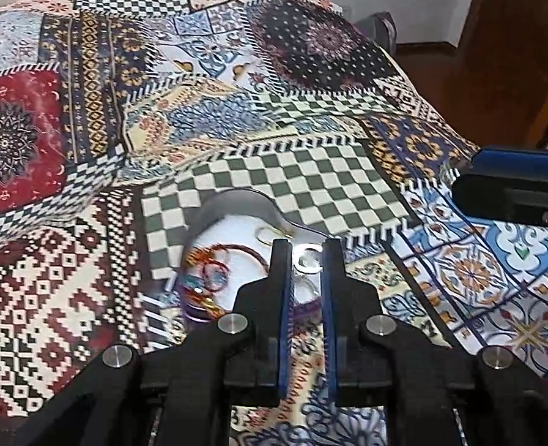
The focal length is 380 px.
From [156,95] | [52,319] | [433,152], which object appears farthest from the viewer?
[156,95]

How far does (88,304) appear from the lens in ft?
0.714

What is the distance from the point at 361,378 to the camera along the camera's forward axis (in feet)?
0.235

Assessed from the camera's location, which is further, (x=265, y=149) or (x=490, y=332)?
(x=265, y=149)

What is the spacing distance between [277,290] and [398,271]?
180mm

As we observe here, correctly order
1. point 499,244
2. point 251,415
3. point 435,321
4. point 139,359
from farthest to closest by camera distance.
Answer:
point 499,244 > point 435,321 > point 251,415 > point 139,359

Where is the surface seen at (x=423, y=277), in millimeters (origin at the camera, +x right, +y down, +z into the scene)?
(105, 41, 252)

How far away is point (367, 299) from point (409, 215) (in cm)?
21.5

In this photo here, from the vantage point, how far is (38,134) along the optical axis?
1.375ft

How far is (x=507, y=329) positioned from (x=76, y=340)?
277 millimetres

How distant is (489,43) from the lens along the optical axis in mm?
1597

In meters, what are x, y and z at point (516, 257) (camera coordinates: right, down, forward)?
(0.197, 0.037, 0.263)

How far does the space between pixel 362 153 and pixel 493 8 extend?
1872 millimetres

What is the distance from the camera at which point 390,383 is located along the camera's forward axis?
0.069 m

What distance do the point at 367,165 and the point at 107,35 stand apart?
1.487 ft

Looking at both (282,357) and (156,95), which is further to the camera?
(156,95)

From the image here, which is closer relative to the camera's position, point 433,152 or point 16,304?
point 16,304

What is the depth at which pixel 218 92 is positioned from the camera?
459 mm

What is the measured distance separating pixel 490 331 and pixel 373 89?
49.5cm

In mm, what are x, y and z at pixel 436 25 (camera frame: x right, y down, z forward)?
(924, -1104, 1779)

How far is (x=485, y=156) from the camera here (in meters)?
0.137

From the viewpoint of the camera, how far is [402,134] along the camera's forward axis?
372 mm

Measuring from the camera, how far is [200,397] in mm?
65
